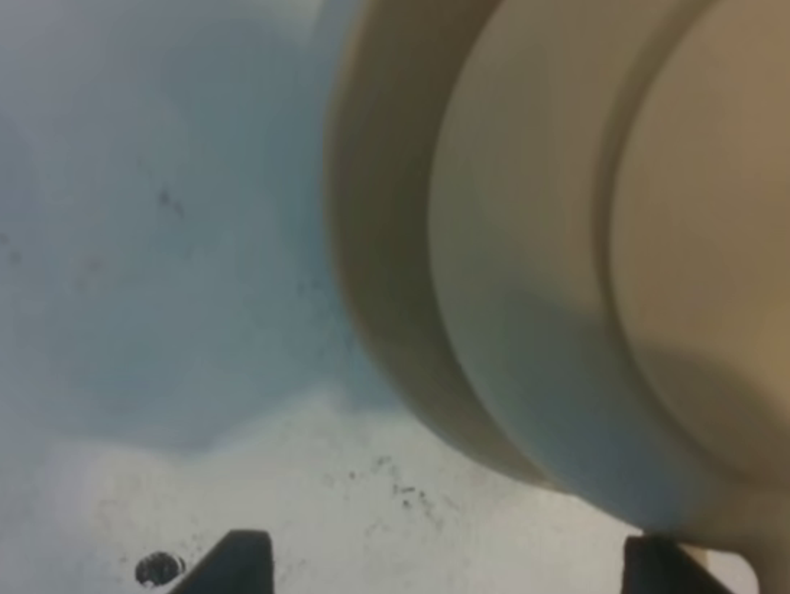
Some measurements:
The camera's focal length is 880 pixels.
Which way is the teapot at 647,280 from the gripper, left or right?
Right, as far as I can tell.
